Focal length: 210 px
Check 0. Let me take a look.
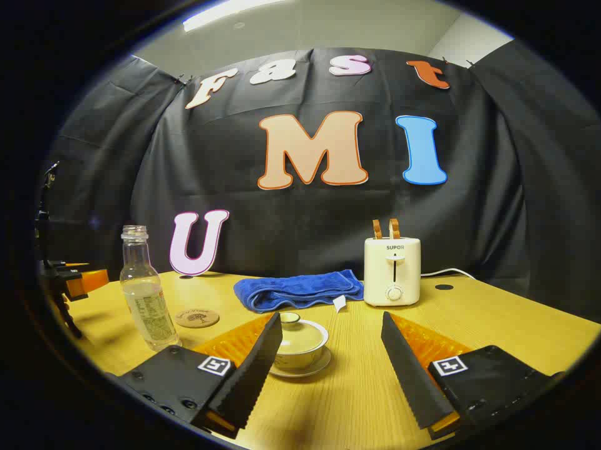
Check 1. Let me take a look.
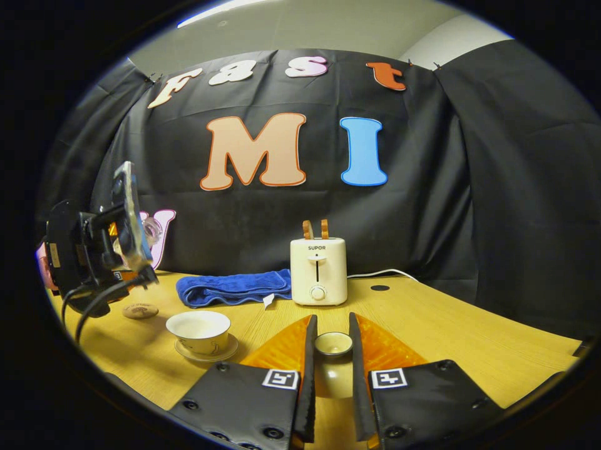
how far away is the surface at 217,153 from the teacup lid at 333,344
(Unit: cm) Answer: ~75.8 centimeters
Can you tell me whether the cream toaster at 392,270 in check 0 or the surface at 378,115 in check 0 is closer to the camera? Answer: the cream toaster at 392,270 in check 0
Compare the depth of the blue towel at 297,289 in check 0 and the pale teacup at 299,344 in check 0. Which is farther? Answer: the blue towel
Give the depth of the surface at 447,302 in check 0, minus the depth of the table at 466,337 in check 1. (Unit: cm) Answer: 17.1 centimeters
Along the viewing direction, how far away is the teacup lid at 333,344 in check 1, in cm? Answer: ~11.1 centimeters
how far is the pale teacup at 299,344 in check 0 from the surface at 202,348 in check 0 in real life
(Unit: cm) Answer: ~13.3 centimeters
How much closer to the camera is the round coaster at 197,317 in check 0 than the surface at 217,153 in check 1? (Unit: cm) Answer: 32.5 centimeters
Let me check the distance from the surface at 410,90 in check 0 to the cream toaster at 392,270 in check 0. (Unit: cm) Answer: ~84.0 centimeters
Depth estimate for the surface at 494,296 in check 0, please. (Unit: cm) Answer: ~30.5 centimeters
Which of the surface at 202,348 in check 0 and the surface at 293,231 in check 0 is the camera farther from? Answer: the surface at 293,231 in check 0
